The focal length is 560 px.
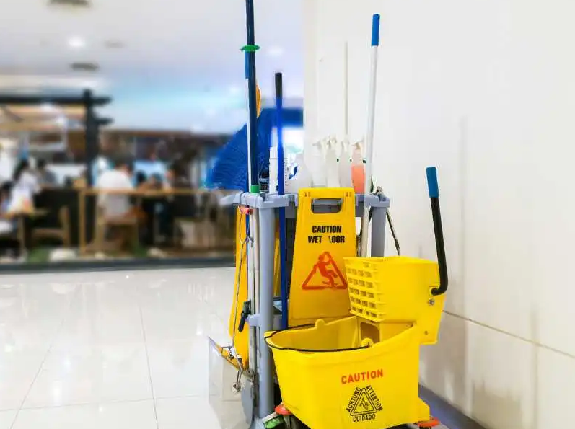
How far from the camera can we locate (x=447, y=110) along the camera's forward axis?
88.8 inches

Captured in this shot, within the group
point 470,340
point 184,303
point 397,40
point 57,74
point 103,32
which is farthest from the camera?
point 57,74

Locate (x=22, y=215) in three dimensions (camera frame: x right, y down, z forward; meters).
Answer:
(-3.88, 0.01, 7.99)

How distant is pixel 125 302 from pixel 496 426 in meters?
3.83

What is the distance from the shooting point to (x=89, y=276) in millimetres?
6948

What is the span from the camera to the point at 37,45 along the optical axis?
682 centimetres

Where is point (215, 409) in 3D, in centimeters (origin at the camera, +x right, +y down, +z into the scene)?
(-28, 76, 214)

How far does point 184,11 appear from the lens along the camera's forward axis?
5.81 m

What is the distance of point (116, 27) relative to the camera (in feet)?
20.3

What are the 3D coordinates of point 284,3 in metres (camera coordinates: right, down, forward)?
(-0.03, -2.09, 5.67)

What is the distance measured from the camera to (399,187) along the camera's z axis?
2669mm

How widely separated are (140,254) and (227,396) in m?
6.57

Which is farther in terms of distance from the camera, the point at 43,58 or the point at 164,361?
the point at 43,58

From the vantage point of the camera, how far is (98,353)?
328 centimetres

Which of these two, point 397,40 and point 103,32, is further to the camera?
point 103,32

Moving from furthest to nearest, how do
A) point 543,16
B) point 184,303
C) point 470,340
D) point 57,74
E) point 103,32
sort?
point 57,74
point 103,32
point 184,303
point 470,340
point 543,16

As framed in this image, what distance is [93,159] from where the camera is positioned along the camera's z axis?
333 inches

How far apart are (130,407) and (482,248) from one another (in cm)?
161

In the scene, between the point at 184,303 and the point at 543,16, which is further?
the point at 184,303

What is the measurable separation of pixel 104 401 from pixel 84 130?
272 inches

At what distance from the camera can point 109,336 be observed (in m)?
3.72

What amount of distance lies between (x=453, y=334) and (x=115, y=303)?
360 centimetres

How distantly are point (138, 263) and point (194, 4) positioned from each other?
3.76 metres
